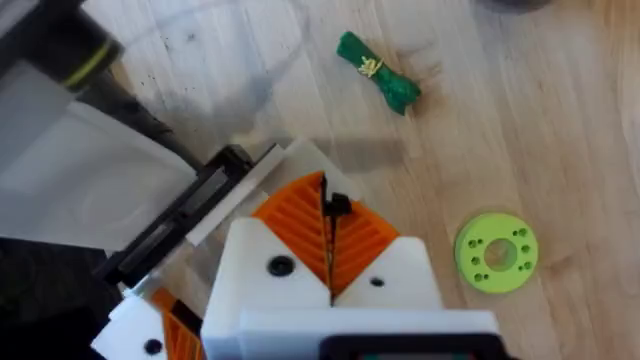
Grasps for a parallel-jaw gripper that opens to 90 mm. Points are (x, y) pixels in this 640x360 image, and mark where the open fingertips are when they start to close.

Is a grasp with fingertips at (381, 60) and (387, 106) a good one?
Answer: No

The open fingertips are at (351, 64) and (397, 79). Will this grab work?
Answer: No

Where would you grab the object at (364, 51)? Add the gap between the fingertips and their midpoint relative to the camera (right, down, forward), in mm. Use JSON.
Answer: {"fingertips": [[364, 90], [388, 56]], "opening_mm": 43, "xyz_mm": [55, -106, 385]}

